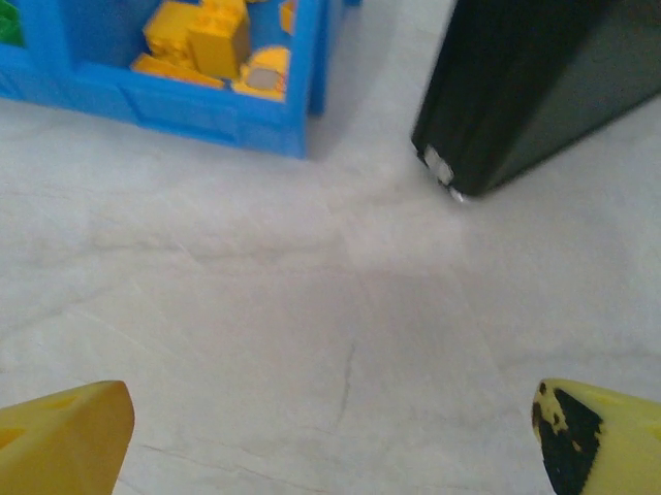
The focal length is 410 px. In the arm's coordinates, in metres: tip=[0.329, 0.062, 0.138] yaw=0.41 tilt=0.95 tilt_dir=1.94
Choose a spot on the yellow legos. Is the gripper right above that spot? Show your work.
Yellow legos: at (201, 36)
Going straight down, the gripper lands at: (317, 437)
Offset right in the image ≈ -0.081 m
Offset up in the image ≈ 0.249 m
Image right, in the arm's axes = (cos(yaw), sin(yaw)) = (cos(0.41), sin(0.41)) = (0.917, 0.399)
Image up, in the arm's axes = (-sin(yaw), cos(yaw)) = (-0.399, 0.917)
Move = offset right · image right + offset up · image up = -0.081 · (0.917, 0.399) + 0.249 · (-0.399, 0.917) = (-0.174, 0.196) m
Goal = tip + move = (0.329, 0.062) + (-0.174, 0.196) = (0.155, 0.258) m
Distance to move = √((-0.174)² + 0.196²) = 0.262 m
Lined up (within 0.02 m)? 0.262 ≥ 0.02, so no
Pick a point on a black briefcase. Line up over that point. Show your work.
Black briefcase: at (547, 83)
Going straight down, the gripper lands at: (317, 437)
Offset right in the image ≈ 0.093 m
Offset up in the image ≈ 0.127 m
Image right, in the arm's axes = (cos(yaw), sin(yaw)) = (cos(0.41), sin(0.41)) = (0.917, 0.399)
Image up, in the arm's axes = (-sin(yaw), cos(yaw)) = (-0.399, 0.917)
Move = offset right · image right + offset up · image up = 0.093 · (0.917, 0.399) + 0.127 · (-0.399, 0.917) = (0.035, 0.154) m
Goal = tip + move = (0.329, 0.062) + (0.035, 0.154) = (0.364, 0.216) m
Distance to move = √(0.035² + 0.154²) = 0.158 m
Lined up to begin with (within 0.02 m)? 0.158 ≥ 0.02, so no
